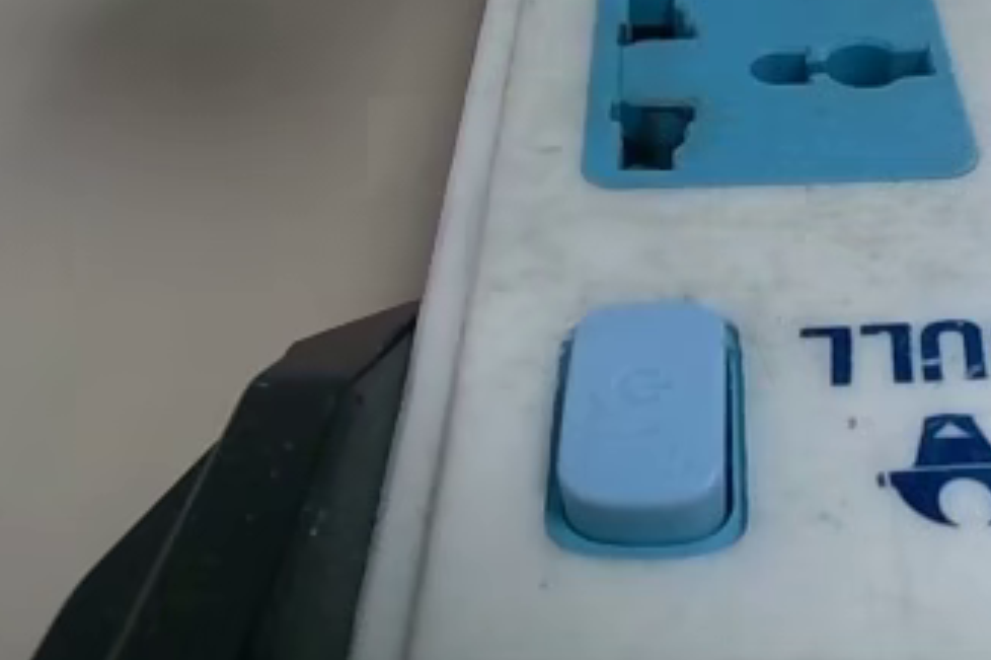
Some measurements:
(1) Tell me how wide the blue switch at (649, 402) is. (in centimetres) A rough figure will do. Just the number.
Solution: 1
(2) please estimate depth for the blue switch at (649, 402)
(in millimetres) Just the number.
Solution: 77
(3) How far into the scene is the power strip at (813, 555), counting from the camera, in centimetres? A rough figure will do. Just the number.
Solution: 7
